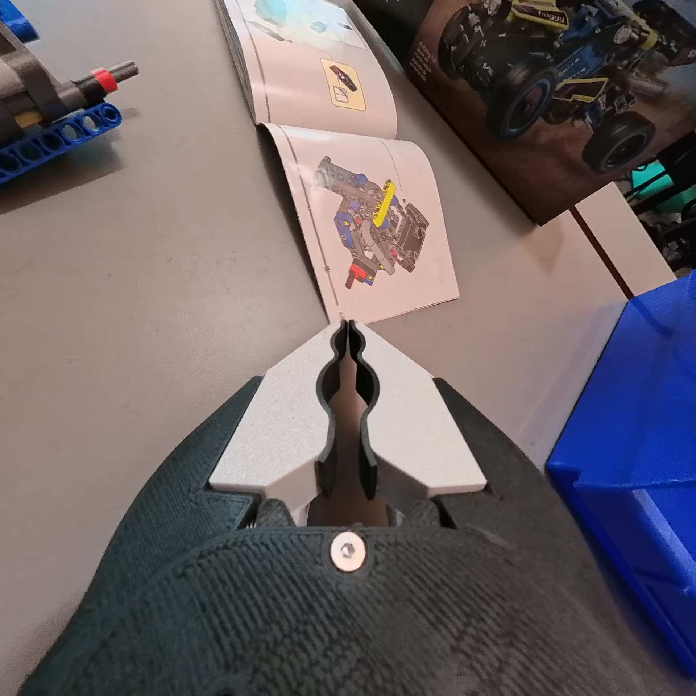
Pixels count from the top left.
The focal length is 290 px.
| range to the booklet at x=376, y=226 | 17.6 centimetres |
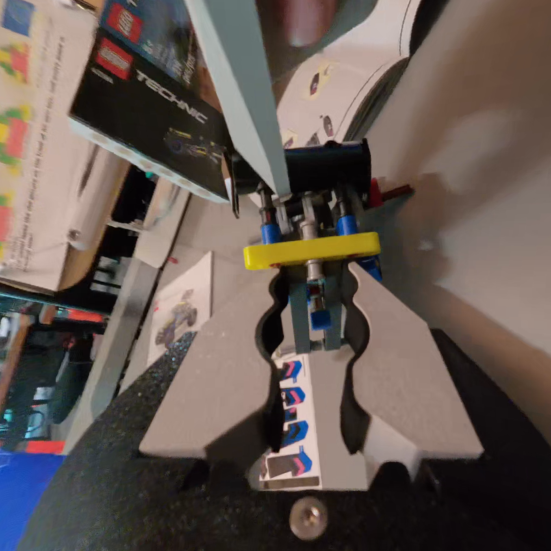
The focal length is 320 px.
| range to the printed box at x=146, y=86 | 27.8 centimetres |
